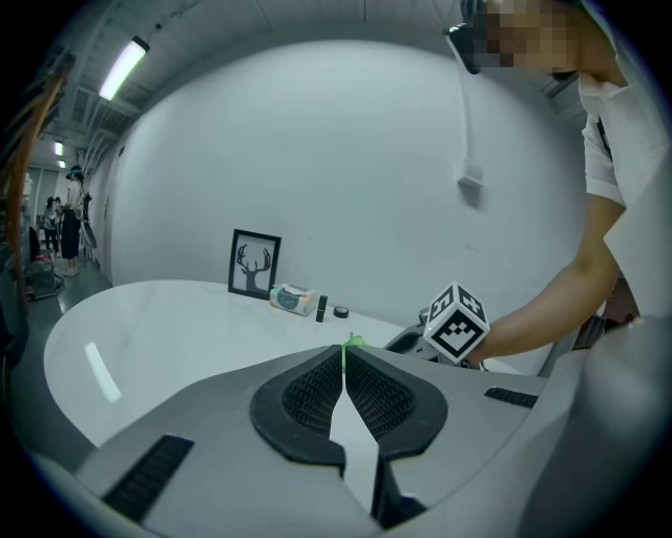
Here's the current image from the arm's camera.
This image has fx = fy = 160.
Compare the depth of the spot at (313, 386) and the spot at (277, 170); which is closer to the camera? It looks like the spot at (313, 386) is nearer.
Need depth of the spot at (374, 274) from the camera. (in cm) Roughly 52.6 centimeters.
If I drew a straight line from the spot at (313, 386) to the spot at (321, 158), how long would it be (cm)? I'd say 62.6 centimeters.
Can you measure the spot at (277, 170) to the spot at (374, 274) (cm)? About 52.2 centimeters.
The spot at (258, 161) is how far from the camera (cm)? 52.1 centimeters, roughly.
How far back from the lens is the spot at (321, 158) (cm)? It's 49.7 centimeters away.
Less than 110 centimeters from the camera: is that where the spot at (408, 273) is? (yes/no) yes
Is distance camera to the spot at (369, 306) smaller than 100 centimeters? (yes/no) yes
